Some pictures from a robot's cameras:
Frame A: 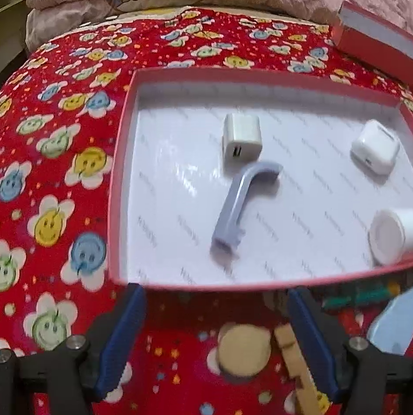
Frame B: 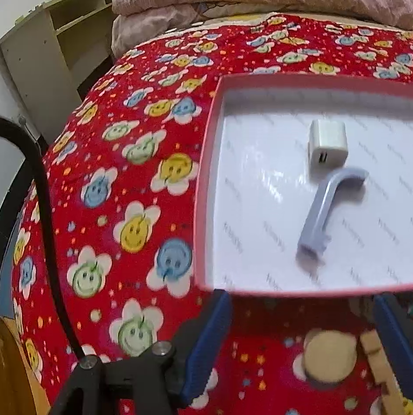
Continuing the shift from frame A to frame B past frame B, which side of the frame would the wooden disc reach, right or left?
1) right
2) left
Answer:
1
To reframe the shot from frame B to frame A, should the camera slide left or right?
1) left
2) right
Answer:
2
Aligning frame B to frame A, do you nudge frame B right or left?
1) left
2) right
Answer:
1
